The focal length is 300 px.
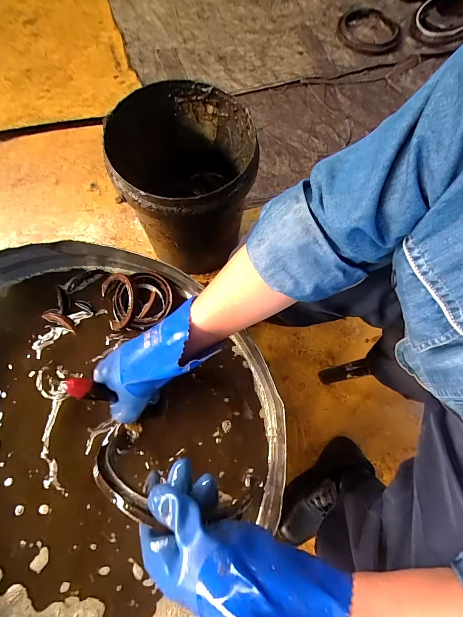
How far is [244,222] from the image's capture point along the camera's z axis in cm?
83.8

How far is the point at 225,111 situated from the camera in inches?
23.47

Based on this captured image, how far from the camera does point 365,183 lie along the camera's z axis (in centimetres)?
22.6

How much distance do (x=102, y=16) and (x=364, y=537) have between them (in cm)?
146.6

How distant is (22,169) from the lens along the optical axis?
2.975ft

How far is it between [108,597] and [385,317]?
0.517 metres

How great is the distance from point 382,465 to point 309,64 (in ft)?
3.768

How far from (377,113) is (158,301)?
979 mm

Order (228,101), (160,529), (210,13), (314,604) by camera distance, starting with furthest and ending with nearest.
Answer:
(210,13) > (228,101) > (160,529) > (314,604)

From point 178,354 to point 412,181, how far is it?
0.777ft

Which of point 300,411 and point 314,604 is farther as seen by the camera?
point 300,411

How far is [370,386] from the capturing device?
739 millimetres

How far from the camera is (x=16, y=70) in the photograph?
3.385 feet

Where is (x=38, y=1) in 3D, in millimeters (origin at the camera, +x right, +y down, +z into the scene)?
(-719, -1142, 1112)

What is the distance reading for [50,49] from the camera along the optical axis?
1025 millimetres

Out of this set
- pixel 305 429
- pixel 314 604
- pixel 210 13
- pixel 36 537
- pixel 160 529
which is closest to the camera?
pixel 314 604

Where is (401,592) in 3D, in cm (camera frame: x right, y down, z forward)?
(13.7, 22.9, 24.1)

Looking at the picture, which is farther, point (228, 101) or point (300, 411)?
point (300, 411)

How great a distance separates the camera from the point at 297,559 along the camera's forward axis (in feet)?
0.875

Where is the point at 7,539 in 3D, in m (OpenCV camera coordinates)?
(-0.289, 0.299, 0.386)

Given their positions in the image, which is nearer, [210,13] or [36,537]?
[36,537]

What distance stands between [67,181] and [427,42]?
1334mm

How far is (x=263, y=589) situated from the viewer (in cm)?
24.0
